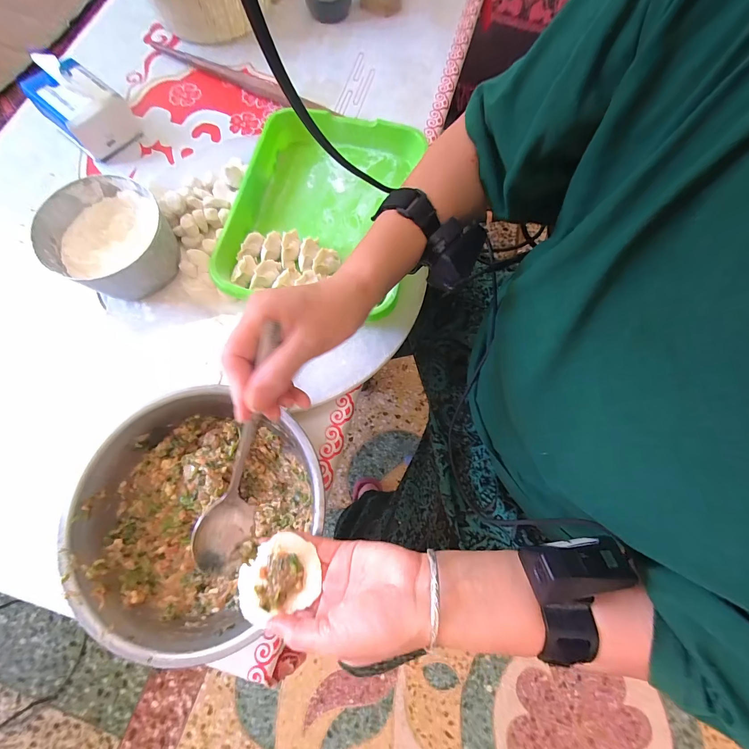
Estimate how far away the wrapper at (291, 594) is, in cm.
28.3
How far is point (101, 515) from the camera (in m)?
0.300
